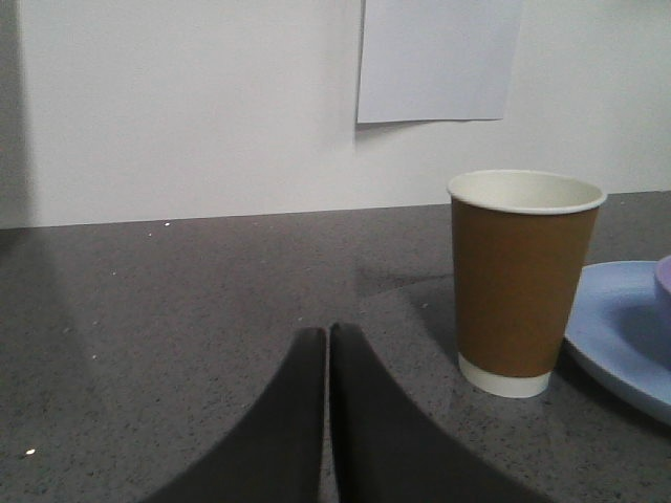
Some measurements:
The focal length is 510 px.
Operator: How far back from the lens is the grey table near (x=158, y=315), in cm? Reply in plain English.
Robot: The grey table near (x=158, y=315) appears at a camera distance of 40.4 cm.
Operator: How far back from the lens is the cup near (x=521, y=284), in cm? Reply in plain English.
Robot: The cup near (x=521, y=284) appears at a camera distance of 28.9 cm.
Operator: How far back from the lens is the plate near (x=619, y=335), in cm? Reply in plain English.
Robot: The plate near (x=619, y=335) appears at a camera distance of 36.5 cm.
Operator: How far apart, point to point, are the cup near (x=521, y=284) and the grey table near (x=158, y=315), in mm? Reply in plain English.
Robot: The distance from the cup near (x=521, y=284) to the grey table near (x=158, y=315) is 269 mm.
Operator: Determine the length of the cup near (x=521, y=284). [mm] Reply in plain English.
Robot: Along its longest axis, the cup near (x=521, y=284) measures 143 mm.
